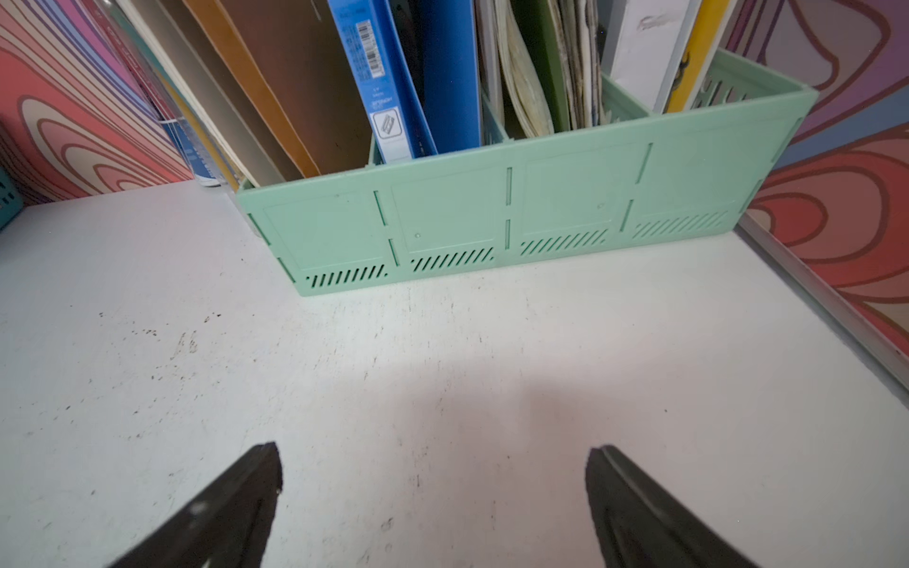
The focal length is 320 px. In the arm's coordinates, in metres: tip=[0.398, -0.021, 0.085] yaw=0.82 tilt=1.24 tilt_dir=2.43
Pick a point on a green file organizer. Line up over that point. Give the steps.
Green file organizer: pixel (491, 216)
Going straight down, the gripper lands at: (462, 520)
Error right in the image ~ 0.027 m
Error up in the image ~ 0.146 m
Image right, in the arm's axes = (cos(yaw), sin(yaw)) = (cos(0.82), sin(0.82)) = (0.682, 0.731)
Image up, in the arm's axes = (-sin(yaw), cos(yaw)) = (-0.731, 0.682)
Move = error right * image right + error up * image up = 0.027 * (0.682, 0.731) + 0.146 * (-0.731, 0.682) = (-0.088, 0.119) m
Target = tip + move = (0.398, -0.021) + (-0.088, 0.119) = (0.310, 0.098) m
Distance to move = sqrt((-0.088)**2 + 0.119**2) = 0.148 m
Lined up already (within 0.02 m)? 0.148 >= 0.02, so no
